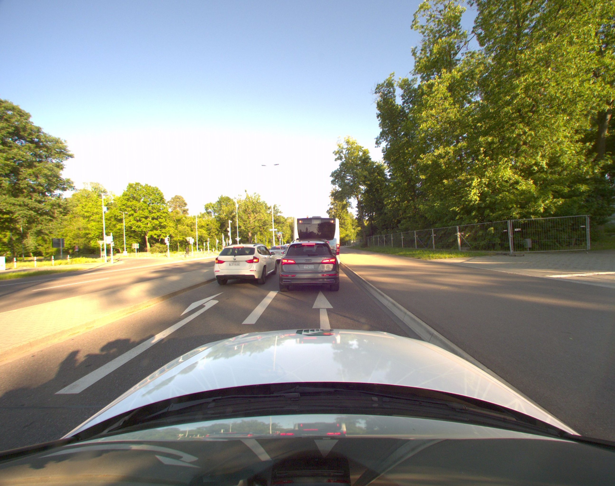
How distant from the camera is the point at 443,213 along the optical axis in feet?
68.1

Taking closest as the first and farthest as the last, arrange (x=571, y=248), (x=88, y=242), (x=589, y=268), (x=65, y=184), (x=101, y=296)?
(x=101, y=296) → (x=589, y=268) → (x=571, y=248) → (x=65, y=184) → (x=88, y=242)

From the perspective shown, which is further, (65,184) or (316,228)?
(65,184)

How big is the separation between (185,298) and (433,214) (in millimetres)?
19318

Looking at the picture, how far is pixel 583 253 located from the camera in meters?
11.8

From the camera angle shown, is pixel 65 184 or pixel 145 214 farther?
pixel 145 214

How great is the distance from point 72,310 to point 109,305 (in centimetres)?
61

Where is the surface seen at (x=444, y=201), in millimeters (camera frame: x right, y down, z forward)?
(11323, -3384, 19718)

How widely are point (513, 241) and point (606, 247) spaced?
4.95m

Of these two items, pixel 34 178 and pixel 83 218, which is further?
pixel 83 218

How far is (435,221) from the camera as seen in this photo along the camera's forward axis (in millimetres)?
24262

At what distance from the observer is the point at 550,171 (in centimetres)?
1566

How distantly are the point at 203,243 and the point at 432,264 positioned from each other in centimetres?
7607

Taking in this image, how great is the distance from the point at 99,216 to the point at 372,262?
87673 millimetres

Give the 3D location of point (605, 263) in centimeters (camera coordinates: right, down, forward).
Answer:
(1064, 77, 832)

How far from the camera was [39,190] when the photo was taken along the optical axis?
88.6ft

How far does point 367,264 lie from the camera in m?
13.4

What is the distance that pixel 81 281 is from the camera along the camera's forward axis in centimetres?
1055

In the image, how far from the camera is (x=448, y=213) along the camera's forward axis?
1957 centimetres

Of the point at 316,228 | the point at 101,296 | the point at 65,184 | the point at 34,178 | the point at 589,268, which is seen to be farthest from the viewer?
the point at 65,184

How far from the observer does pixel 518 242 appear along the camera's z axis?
14641 mm

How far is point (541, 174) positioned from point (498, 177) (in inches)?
90.8

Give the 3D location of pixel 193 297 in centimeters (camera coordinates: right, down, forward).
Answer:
(-342, 160, 665)
